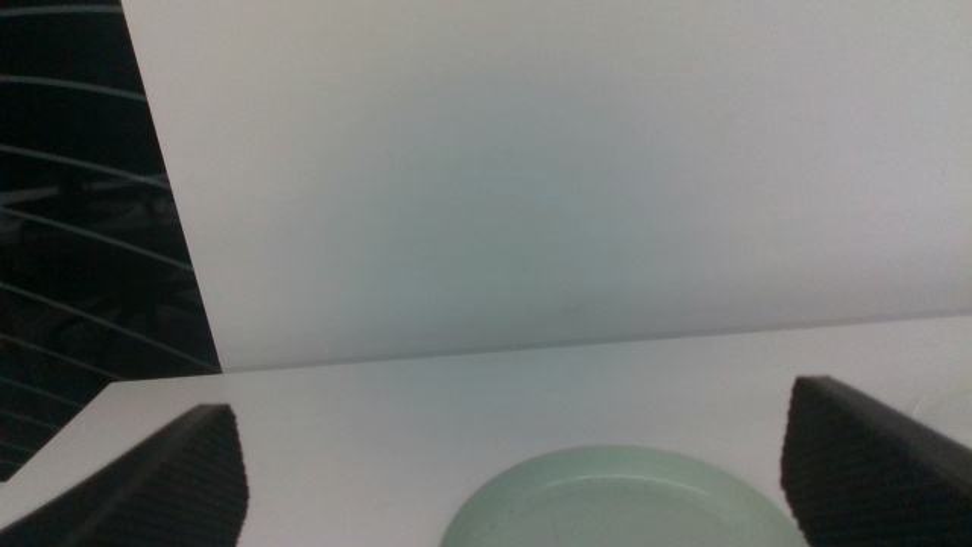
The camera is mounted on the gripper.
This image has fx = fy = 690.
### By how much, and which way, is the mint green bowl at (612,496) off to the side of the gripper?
7 cm right

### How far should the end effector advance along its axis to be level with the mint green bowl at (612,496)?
Roughly 23 cm

